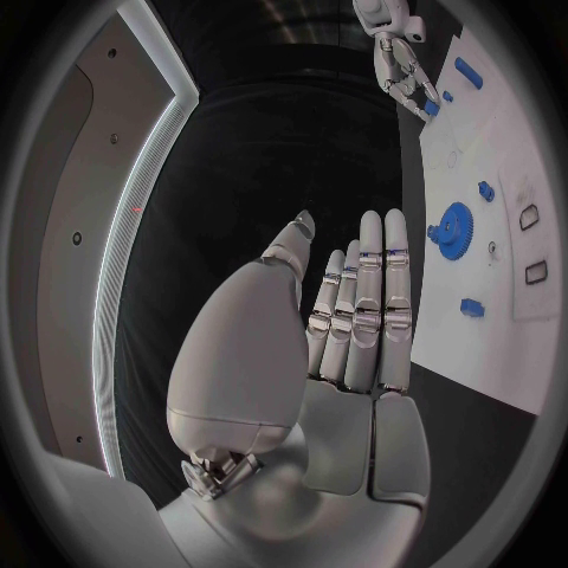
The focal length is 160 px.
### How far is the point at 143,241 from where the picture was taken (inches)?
~32.5 in

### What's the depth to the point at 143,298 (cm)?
~76.1 cm

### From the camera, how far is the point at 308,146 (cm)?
~63.6 cm

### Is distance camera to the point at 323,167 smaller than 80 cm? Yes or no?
Yes

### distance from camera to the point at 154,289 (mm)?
~747 mm

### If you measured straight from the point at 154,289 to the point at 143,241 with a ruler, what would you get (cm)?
~33.7 cm

